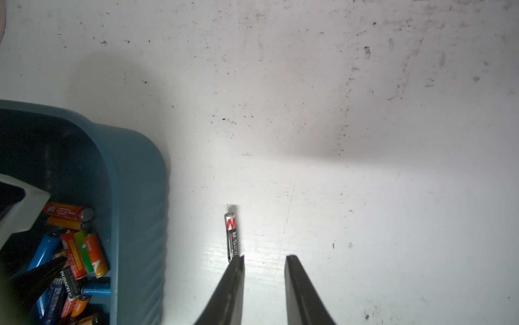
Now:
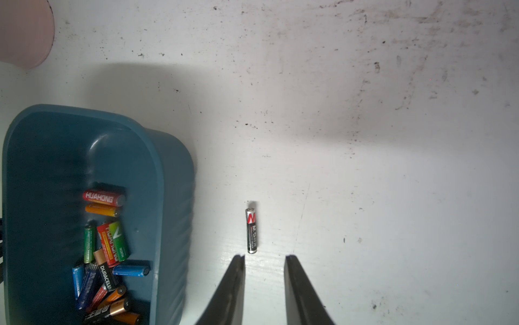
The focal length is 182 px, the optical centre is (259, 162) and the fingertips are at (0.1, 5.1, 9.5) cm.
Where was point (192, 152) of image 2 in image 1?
[163, 151]
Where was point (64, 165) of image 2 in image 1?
[15, 170]
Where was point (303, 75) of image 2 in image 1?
[285, 62]
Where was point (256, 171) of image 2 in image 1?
[236, 171]
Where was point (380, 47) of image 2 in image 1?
[370, 29]
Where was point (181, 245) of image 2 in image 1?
[154, 254]
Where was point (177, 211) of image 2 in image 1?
[147, 215]
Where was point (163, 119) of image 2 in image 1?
[131, 115]
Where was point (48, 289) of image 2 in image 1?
out of view
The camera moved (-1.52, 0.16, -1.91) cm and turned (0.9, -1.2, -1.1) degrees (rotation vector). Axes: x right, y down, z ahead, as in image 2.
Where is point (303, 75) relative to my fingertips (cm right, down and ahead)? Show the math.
Same point in image 1: (285, 62)
Lens distortion: small
With the camera's turn undone = (285, 62) rotated by (-0.9, 1.2, 1.1) degrees = (291, 66)
Disparity in x = 291 − 303 = -12 px
Pixels from centre = 291 − 259 = 32 px
Depth = (focal length × move right − pixels from centre × move ahead) / disparity = (182 × (-1.52) − 32 × (-1.91)) / (-12) = (-276.64 − (-61.12)) / (-12) = -215.52 / (-12) = 18.0 cm
Right of the camera ≈ 4.4 cm
Down from the camera ≈ -8.0 cm
From the fingertips = (right, down, depth) − fingertips = (4.4, -8.0, 18.0) − (0.1, 5.1, 9.5) = (4.3, -13.1, 8.5) cm
Between the fingers? no
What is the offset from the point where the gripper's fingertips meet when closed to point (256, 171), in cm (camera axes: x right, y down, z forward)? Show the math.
Same point in image 1: (236, 171)
Lens distortion: small
With the camera's turn undone = (236, 171) rotated by (-0.9, 1.2, 1.1) degrees = (240, 173)
Disparity in x = 240 − 256 = -16 px
Pixels from centre = 240 − 259 = -19 px
Depth = (focal length × move right − pixels from centre × move ahead) / disparity = (182 × (-1.52) − (-19) × (-1.91)) / (-16) = (-276.64 − 36.29) / (-16) = -312.93 / (-16) = 19.6 cm
Right of the camera = (x − centre x) × depth / focal length = (256 − 259) × 19.6 / 182 = -0.3 cm
Down from the camera = (y − centre y) × depth / focal length = (171 − 162) × 19.6 / 182 = 1.0 cm
From the fingertips = (right, down, depth) − fingertips = (-0.3, 1.0, 19.6) − (0.1, 5.1, 9.5) = (-0.4, -4.1, 10.1) cm
Between the fingers? no
